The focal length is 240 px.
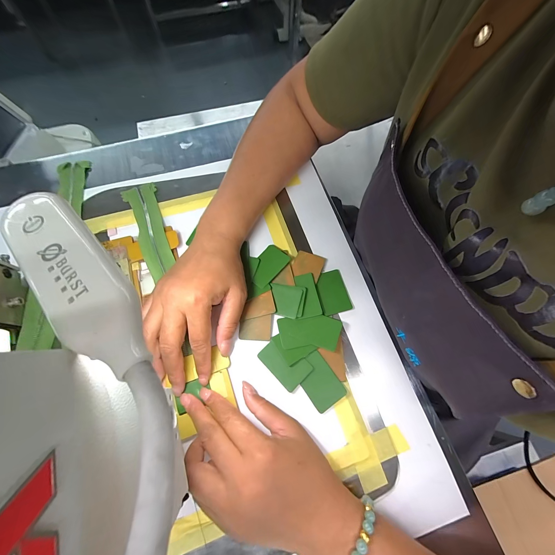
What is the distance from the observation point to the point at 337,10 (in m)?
1.962

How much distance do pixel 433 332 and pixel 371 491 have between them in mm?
159

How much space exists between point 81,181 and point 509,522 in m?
0.783

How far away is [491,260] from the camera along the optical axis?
0.158m

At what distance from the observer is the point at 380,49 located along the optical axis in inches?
8.38

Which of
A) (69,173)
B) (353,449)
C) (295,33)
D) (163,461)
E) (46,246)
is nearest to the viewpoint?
(163,461)

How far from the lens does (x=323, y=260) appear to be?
0.981 ft

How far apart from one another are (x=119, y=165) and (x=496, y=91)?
0.420 m

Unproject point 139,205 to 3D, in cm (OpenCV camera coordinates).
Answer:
(-18.3, -9.6, 31.9)

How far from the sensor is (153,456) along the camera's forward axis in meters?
0.061

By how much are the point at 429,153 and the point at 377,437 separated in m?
0.262

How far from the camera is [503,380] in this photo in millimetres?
164

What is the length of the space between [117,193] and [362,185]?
59.2 centimetres

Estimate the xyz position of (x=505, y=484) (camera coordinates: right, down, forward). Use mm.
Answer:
(341, 309, 359)

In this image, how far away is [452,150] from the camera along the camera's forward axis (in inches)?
7.17

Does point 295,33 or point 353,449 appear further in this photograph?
point 295,33

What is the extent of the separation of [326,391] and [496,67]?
0.927 ft

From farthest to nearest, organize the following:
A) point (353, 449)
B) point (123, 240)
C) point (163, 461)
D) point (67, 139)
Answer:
point (67, 139)
point (123, 240)
point (353, 449)
point (163, 461)

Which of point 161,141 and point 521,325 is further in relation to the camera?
point 161,141

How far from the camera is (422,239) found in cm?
18.4

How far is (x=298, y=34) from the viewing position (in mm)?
1744

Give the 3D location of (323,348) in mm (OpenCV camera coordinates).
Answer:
(50, 76, 258)

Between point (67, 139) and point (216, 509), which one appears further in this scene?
point (67, 139)
